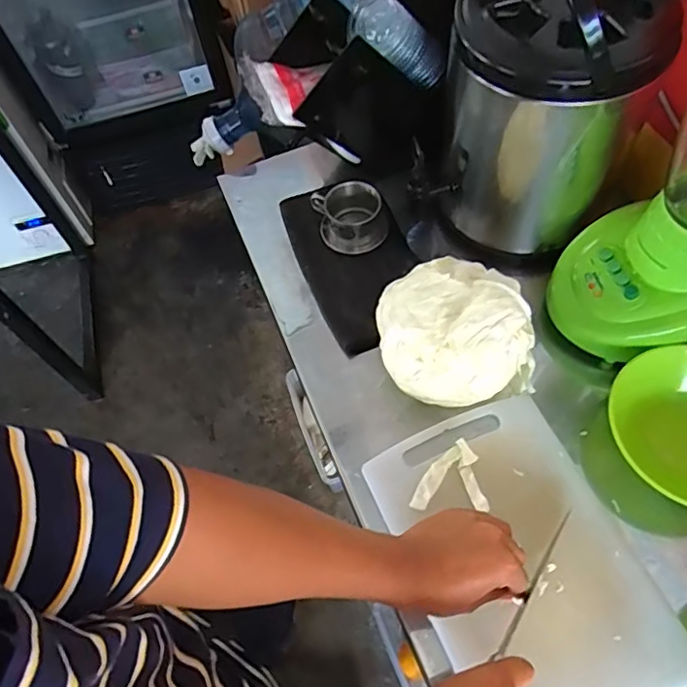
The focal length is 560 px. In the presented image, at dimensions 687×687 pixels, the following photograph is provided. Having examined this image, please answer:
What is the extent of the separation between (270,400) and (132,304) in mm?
544

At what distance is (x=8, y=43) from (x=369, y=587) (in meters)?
1.57

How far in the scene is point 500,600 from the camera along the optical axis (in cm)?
53.1

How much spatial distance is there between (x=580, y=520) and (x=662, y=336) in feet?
0.70

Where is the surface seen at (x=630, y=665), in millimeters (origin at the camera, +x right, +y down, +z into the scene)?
(255, 286, 497)

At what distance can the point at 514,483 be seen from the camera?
58.5cm

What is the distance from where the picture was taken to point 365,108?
82.6cm

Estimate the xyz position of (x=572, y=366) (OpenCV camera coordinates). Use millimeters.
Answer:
(287, 28, 698)

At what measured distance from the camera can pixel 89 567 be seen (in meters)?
0.28

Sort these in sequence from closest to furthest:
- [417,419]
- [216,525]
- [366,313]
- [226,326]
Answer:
1. [216,525]
2. [417,419]
3. [366,313]
4. [226,326]

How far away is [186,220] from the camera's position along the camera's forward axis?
1.89 metres

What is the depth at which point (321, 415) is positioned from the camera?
656 millimetres

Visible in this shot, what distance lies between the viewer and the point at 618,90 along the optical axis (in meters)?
0.52

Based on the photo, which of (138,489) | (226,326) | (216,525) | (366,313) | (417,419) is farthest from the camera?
(226,326)

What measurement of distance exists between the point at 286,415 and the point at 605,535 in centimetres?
101.0

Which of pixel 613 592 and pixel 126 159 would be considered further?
pixel 126 159

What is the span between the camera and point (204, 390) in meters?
1.56

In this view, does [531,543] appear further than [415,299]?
No

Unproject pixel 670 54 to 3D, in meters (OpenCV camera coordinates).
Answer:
(0.300, -0.265, 0.513)

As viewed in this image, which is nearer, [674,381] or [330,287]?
[674,381]

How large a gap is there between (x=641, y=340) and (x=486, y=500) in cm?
24.0

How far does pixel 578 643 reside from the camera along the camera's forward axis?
0.51m

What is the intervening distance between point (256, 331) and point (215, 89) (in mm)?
719
